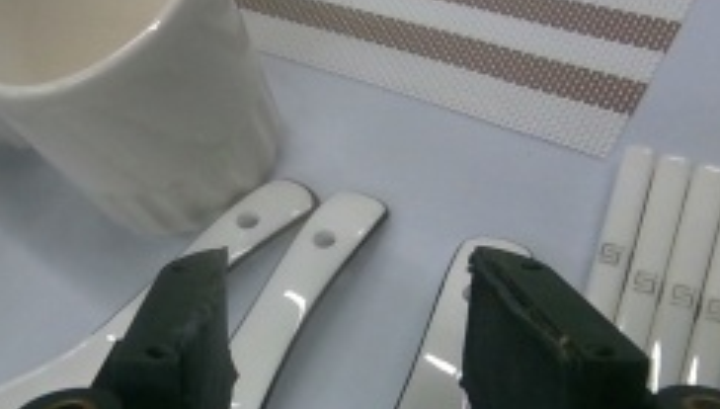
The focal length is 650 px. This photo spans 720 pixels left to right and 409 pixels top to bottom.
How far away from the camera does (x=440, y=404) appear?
14.4cm

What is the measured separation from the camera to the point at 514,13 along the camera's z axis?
8.01 inches

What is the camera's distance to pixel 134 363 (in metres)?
0.069

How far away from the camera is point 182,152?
15.3cm

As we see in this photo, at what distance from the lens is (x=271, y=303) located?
0.153 metres

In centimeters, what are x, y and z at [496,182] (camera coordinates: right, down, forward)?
(3.5, -0.5, 17.4)

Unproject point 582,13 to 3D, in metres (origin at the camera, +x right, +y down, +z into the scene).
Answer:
(0.063, -0.055, 0.198)

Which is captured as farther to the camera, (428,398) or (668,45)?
(668,45)

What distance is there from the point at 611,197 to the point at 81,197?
15.4cm

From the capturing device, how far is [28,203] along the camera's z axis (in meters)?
0.202

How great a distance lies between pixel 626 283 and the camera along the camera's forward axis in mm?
147

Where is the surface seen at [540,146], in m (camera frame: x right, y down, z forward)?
(0.047, -0.015, 0.177)

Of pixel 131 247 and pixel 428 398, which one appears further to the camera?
pixel 131 247

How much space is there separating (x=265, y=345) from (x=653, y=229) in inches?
3.62

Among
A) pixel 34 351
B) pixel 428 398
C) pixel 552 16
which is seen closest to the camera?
pixel 428 398

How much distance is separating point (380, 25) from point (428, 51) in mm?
20

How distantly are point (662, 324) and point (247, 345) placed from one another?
0.296ft

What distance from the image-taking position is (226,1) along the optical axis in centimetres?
14.9

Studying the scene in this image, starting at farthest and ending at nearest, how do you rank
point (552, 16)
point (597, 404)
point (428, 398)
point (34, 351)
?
point (552, 16), point (34, 351), point (428, 398), point (597, 404)

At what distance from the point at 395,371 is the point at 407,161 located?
0.197 ft

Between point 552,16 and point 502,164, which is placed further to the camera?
point 552,16

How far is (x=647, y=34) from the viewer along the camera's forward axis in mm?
190

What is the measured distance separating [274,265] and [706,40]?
130 millimetres
